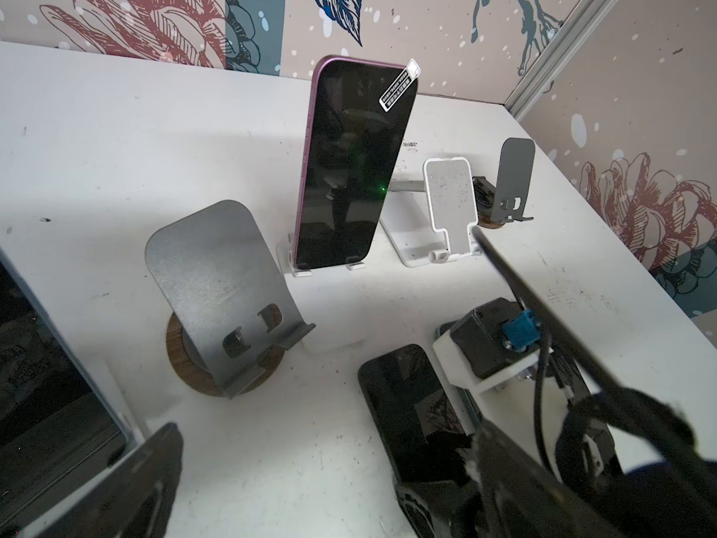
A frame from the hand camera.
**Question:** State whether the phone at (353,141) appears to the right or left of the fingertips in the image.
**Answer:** right

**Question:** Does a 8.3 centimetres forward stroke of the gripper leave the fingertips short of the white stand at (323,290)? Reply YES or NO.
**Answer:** YES

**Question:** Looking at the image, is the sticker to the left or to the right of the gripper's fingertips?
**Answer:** right

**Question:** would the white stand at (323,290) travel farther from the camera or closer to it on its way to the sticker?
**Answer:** closer

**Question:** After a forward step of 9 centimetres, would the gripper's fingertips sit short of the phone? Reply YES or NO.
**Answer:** YES

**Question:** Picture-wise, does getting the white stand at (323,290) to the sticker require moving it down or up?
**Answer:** up

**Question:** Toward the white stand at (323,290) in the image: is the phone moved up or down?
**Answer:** down

